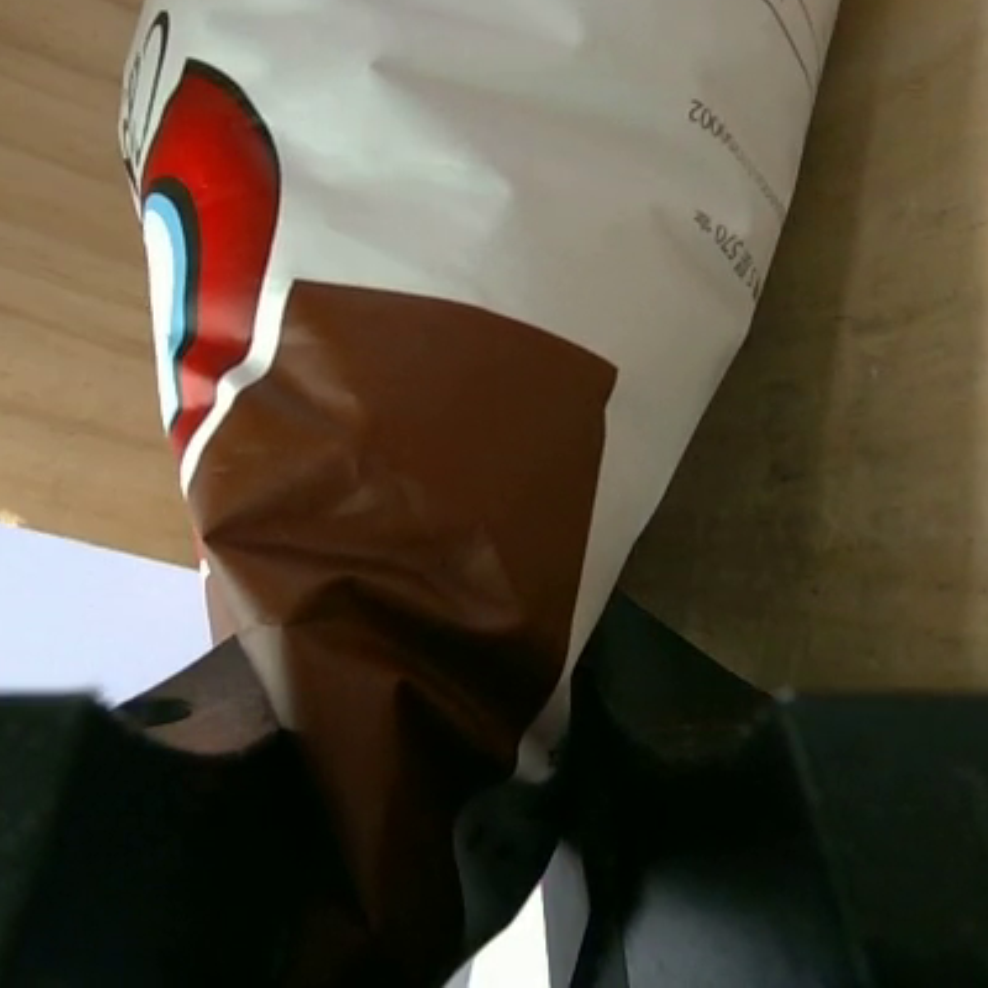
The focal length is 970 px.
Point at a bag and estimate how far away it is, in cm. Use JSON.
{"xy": [473, 75], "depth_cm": 9.2}
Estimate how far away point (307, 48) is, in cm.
9.4
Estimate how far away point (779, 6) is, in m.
0.108
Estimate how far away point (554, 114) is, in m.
0.092
